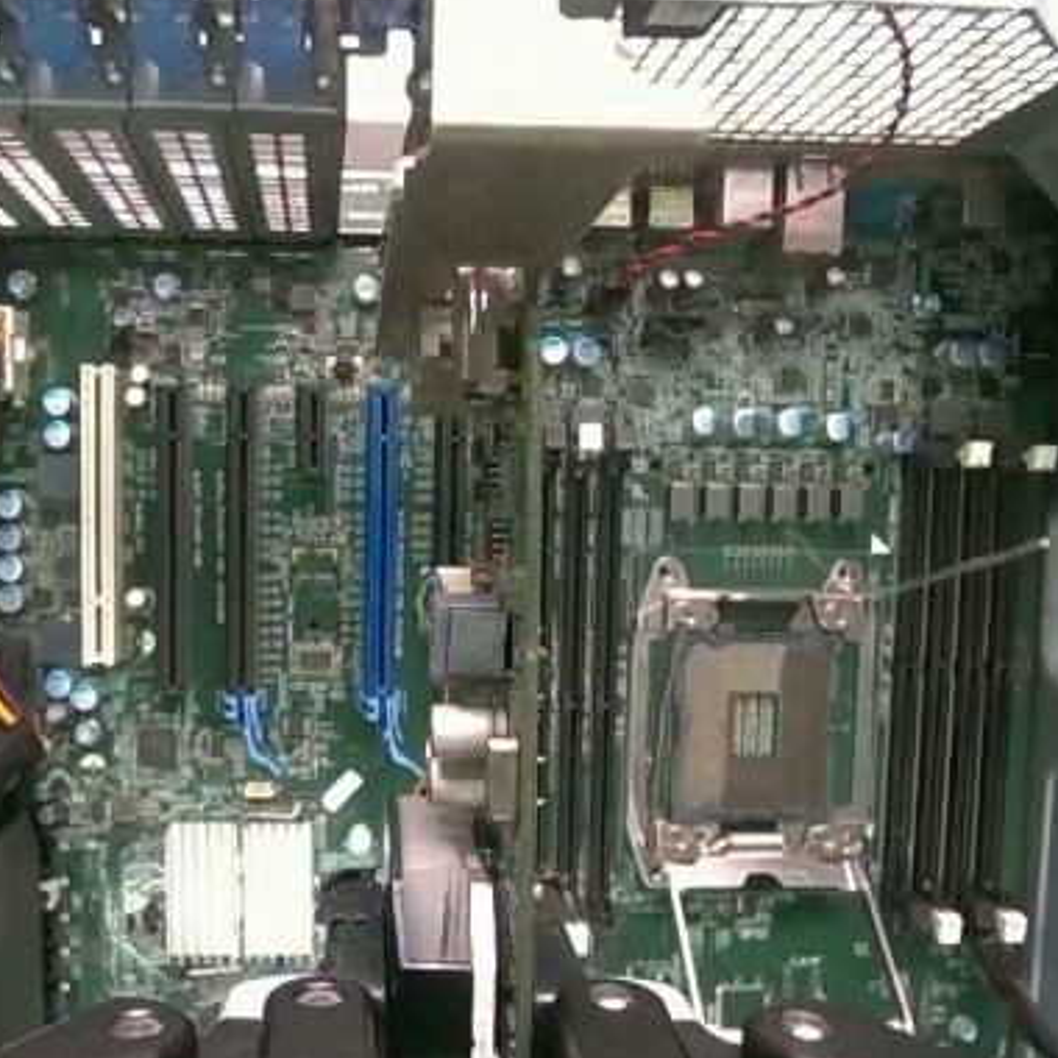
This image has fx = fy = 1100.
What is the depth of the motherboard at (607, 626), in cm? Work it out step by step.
Physical size ~ 31.6 cm
Edges: (1, 626), (1031, 626)
Apparent size = 1031 - 1 = 1030 px
Depth = focal length * physical size / apparent size = 1100 * 31.6 / 1030 = 33.7 cm
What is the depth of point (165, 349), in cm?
32.2
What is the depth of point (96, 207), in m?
0.28
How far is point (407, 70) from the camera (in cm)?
21.5
